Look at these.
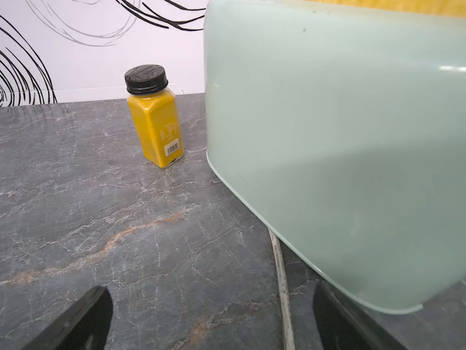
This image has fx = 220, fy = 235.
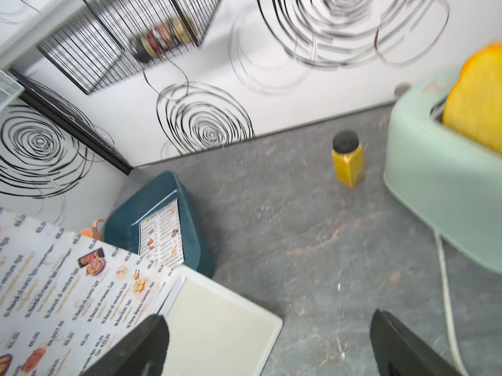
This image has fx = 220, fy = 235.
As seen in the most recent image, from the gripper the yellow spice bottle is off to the right.
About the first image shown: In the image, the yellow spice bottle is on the left.
